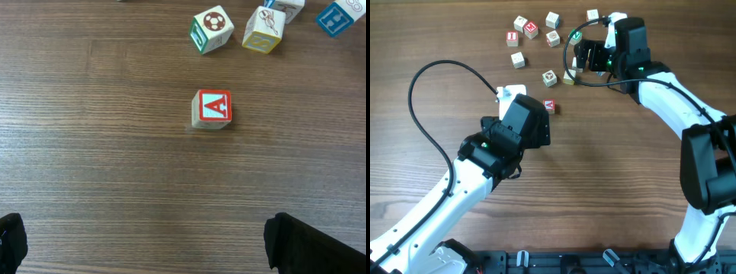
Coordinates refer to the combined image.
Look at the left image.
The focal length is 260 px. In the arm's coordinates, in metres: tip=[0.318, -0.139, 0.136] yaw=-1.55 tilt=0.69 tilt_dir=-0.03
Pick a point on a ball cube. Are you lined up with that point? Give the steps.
Ball cube: pixel (212, 30)
Where the gripper would land if lowered straight down: (141, 209)
Error right in the image ≈ 0.064 m
Error up in the image ≈ 0.167 m
Image right, in the arm's axes = (cos(yaw), sin(yaw)) = (cos(-1.55), sin(-1.55)) = (0.021, -1.000)
Image up, in the arm's axes = (-sin(yaw), cos(yaw)) = (1.000, 0.021)
Move = error right × image right + error up × image up = 0.064 × (0.021, -1.000) + 0.167 × (1.000, 0.021) = (0.168, -0.060) m
New position = tip + move = (0.318, -0.139) + (0.168, -0.060) = (0.486, -0.199) m
Length of the move = √(0.168² + (-0.060)²) = 0.178 m
Lined up (within 0.02 m)? 0.178 ≥ 0.02, so no
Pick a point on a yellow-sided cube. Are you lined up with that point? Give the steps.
Yellow-sided cube: pixel (263, 30)
Where the gripper would land if lowered straight down: (141, 209)
Error right in the image ≈ 0.115 m
Error up in the image ≈ 0.170 m
Image right, in the arm's axes = (cos(yaw), sin(yaw)) = (cos(-1.55), sin(-1.55)) = (0.021, -1.000)
Image up, in the arm's axes = (-sin(yaw), cos(yaw)) = (1.000, 0.021)
Move = error right × image right + error up × image up = 0.115 × (0.021, -1.000) + 0.170 × (1.000, 0.021) = (0.172, -0.111) m
New position = tip + move = (0.318, -0.139) + (0.172, -0.111) = (0.490, -0.250) m
Length of the move = √(0.172² + (-0.111)²) = 0.205 m
Lined up (within 0.02 m)? 0.205 ≥ 0.02, so no
